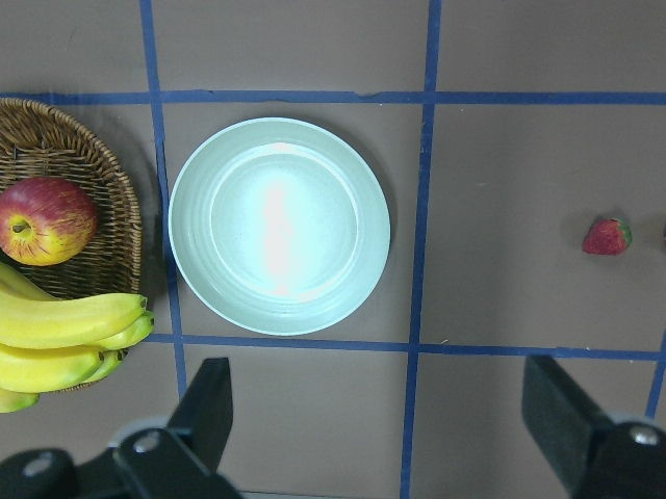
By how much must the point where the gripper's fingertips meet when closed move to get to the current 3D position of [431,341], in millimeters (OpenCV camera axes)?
(77, 54, 320)

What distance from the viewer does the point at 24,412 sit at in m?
0.538

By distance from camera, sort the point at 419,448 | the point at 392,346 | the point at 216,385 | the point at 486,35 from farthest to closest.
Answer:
the point at 419,448
the point at 392,346
the point at 486,35
the point at 216,385

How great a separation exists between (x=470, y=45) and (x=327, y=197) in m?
0.174

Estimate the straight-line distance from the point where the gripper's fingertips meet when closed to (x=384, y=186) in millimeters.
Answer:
295

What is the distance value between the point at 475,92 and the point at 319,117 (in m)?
0.133

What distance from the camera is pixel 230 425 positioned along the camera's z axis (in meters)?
0.144

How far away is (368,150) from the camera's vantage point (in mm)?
430

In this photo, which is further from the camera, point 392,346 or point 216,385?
point 392,346

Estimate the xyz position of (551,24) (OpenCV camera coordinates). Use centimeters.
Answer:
(16.9, -18.0, 39.1)

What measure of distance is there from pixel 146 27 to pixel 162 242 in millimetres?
191

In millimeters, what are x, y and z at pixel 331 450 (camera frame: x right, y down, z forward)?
(-11, 219, 525)

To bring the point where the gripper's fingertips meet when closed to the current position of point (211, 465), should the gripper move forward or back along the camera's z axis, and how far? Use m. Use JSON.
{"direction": "back", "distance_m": 0.039}

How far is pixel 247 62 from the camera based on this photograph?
0.416 metres

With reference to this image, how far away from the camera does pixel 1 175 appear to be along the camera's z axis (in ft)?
1.478

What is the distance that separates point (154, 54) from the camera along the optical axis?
1.375 feet

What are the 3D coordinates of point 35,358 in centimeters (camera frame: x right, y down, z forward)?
(-25.9, 9.4, 41.1)

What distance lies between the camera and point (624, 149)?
0.415 meters

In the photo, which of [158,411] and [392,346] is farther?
[158,411]

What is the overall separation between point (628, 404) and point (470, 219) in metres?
0.253

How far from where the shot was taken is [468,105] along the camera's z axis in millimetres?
413

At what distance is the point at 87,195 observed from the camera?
1.428 feet

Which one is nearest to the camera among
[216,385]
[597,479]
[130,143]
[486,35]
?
[597,479]

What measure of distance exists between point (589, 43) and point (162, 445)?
431 mm

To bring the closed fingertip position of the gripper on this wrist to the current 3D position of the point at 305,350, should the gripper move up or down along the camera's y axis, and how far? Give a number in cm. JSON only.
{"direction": "down", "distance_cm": 6.5}

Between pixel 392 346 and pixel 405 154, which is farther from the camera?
pixel 392 346

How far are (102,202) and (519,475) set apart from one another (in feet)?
1.661
